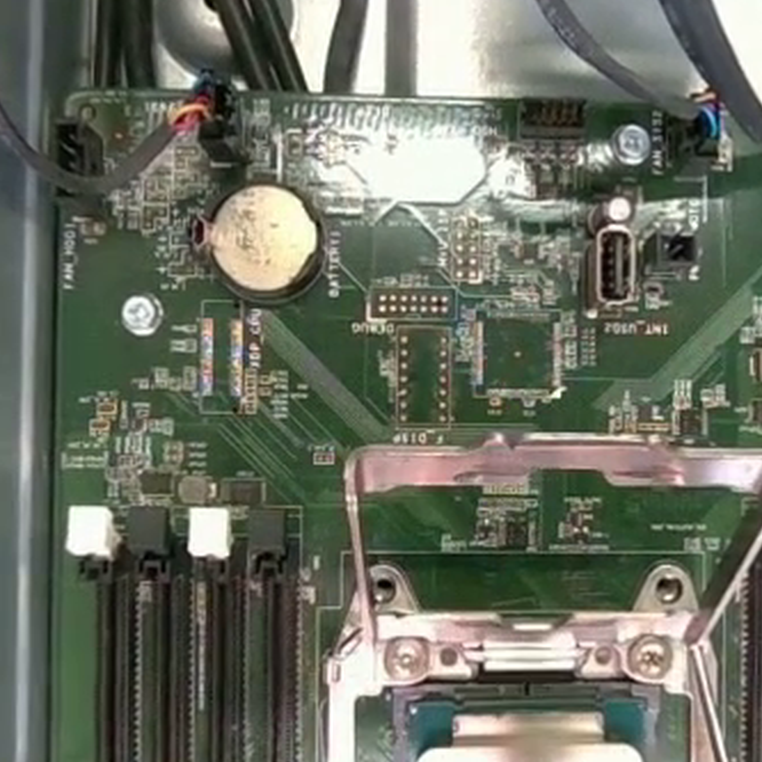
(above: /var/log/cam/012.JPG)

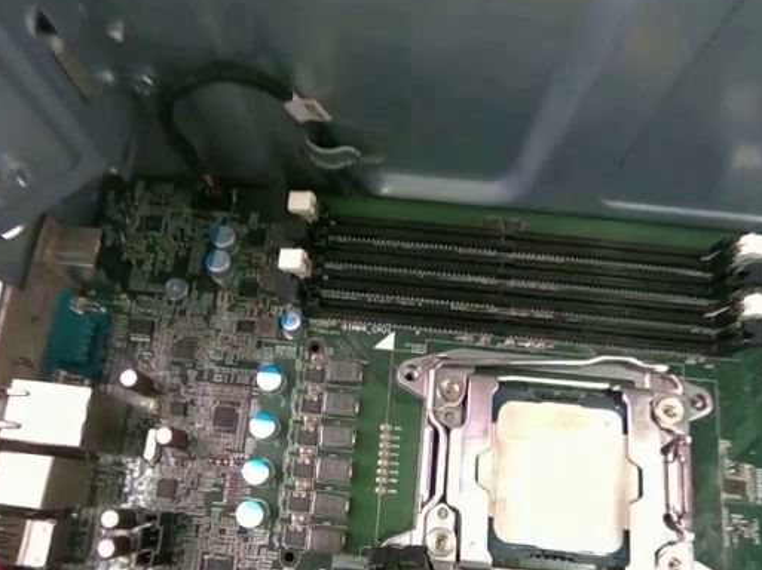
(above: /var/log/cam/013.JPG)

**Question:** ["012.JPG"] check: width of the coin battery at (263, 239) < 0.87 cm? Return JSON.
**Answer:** {"estimate": false}

